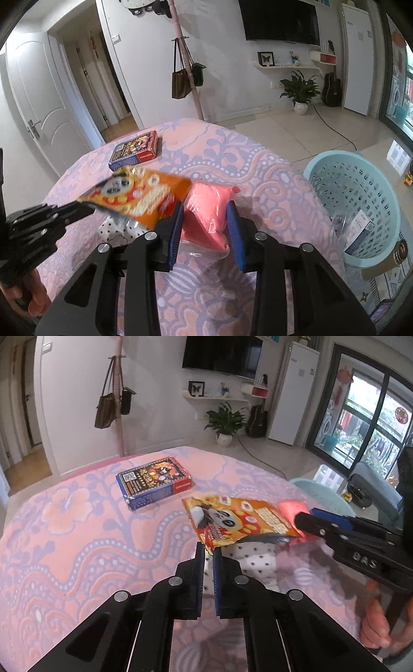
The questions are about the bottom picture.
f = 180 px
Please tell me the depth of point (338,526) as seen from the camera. Roughly 12.0 cm
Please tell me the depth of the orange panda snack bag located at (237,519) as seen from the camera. Roughly 15.5 cm
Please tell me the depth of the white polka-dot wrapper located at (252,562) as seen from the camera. Roughly 16.5 cm
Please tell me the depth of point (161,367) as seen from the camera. Roughly 116.1 cm
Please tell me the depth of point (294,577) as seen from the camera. Roughly 16.0 cm
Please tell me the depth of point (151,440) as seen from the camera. Roughly 162.9 cm
